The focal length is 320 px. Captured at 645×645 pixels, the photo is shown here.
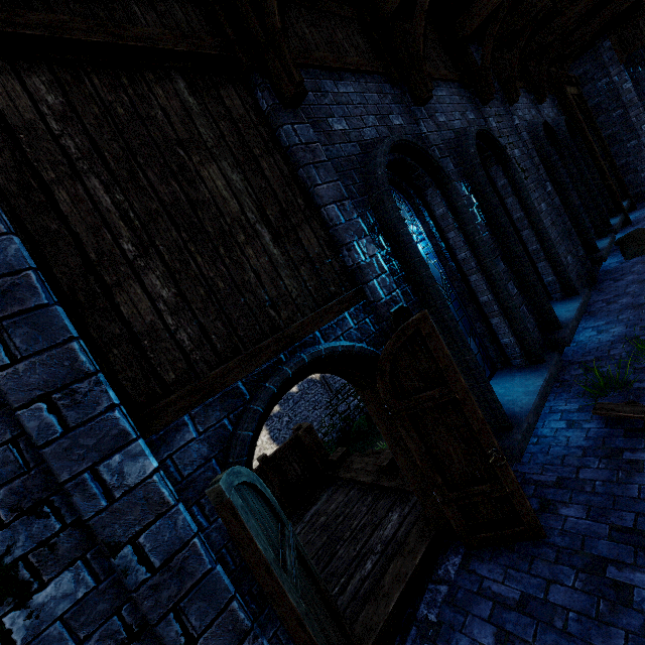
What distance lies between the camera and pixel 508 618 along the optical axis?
2.85m

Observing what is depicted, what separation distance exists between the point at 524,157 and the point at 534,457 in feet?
24.8

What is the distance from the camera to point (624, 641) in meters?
2.36

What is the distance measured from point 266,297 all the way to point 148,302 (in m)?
0.97

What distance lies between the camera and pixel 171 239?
2621 mm

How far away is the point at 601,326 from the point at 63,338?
8634 millimetres

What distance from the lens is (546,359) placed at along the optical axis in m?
5.27

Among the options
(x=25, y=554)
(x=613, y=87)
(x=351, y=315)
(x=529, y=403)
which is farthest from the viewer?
(x=613, y=87)

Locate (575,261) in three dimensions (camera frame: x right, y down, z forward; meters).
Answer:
(6.65, -1.60, 8.46)

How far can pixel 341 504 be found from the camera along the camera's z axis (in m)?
5.59

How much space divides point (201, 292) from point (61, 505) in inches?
62.6

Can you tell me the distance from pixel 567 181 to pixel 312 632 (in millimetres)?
12878

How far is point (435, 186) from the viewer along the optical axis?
200 inches

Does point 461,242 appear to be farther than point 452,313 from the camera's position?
Yes

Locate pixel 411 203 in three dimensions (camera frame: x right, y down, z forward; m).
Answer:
(1.49, -1.99, 5.37)

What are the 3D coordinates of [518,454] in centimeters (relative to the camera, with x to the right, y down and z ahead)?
(235, 158, 387)

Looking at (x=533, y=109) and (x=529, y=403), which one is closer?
(x=529, y=403)

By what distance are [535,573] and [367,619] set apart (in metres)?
1.75

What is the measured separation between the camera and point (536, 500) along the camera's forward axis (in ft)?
12.3

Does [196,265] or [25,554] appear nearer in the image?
[25,554]

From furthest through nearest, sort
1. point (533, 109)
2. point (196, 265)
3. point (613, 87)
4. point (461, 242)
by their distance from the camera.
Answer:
1. point (613, 87)
2. point (533, 109)
3. point (461, 242)
4. point (196, 265)

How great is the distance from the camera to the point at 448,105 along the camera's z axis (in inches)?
251

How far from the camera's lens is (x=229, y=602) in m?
2.08
